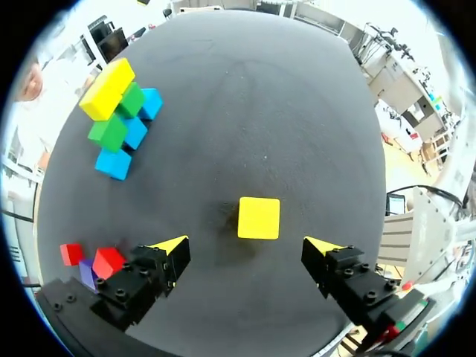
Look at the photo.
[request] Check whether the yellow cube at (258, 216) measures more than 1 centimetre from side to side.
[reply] Yep
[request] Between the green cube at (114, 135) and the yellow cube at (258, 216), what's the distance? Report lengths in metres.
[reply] 0.152 metres
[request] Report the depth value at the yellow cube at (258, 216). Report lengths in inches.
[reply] 4.4 inches
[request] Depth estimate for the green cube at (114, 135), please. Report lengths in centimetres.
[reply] 10.7 centimetres
